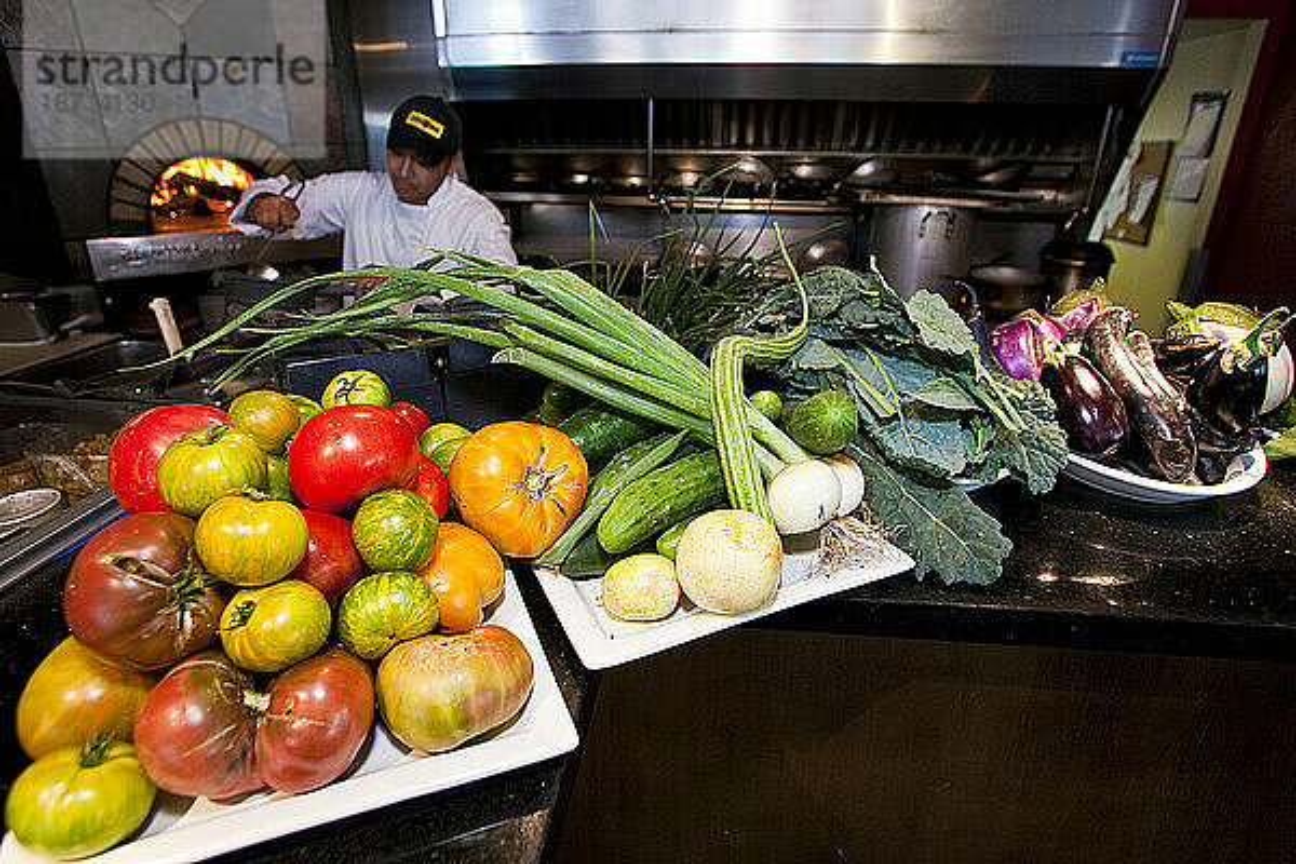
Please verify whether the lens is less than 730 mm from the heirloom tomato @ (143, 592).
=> Yes.
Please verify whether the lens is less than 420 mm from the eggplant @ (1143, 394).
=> No.
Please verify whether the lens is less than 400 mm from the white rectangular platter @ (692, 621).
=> No.
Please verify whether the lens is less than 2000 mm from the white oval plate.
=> Yes.
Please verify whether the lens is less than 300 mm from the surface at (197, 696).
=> No.
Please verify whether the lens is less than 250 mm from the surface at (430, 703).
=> No.
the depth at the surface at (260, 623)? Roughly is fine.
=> 573 mm.
